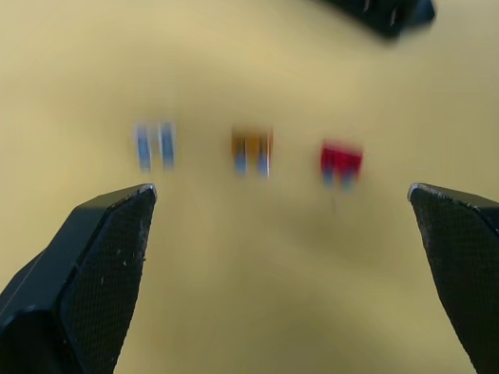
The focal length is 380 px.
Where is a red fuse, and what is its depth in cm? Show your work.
Pixel: (339, 160)
Edge pixels: (321, 161), (359, 167)
Size in the image = √((359 - 321)² + (167 - 161)²) = 38 px
Real size ≈ 1.8 cm
Distance from the camera = focal length × real size / size in the image = 380 × 1.8 / 38 = 18.0 cm
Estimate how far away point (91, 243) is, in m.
0.066
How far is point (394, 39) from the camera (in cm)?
22.6
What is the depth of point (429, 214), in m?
0.093
